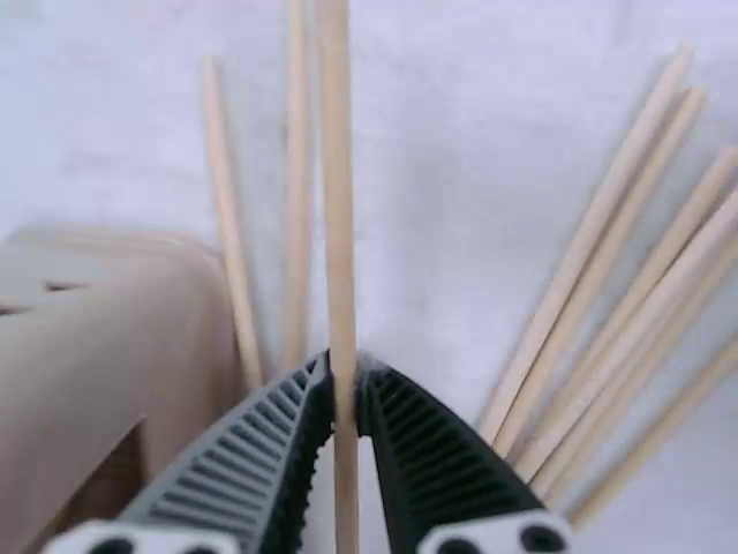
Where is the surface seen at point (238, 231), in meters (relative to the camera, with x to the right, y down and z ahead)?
(-0.037, -0.012, 0.162)

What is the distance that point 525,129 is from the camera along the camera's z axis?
146mm

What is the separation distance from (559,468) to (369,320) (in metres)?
0.081

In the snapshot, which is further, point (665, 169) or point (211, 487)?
point (665, 169)

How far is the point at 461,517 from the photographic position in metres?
0.085

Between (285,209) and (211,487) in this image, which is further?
(285,209)

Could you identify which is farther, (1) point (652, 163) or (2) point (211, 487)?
(1) point (652, 163)

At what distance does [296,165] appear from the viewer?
0.506 ft

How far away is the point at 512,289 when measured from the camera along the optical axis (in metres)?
0.161

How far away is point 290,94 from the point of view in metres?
0.147

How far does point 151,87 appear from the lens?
148 mm

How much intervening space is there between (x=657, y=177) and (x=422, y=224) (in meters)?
0.066

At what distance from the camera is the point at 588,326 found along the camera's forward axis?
0.165 m

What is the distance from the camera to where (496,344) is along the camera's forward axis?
16.8 cm

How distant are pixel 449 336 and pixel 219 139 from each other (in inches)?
3.65

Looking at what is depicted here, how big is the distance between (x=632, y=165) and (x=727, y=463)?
0.108m

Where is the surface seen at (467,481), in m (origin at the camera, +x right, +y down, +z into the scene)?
(0.019, 0.037, 0.092)

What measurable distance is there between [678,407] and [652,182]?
74mm

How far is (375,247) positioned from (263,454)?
7.9 centimetres

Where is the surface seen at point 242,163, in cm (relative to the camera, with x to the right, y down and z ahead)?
(-3.4, -3.2, 15.5)

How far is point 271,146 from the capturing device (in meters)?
0.152
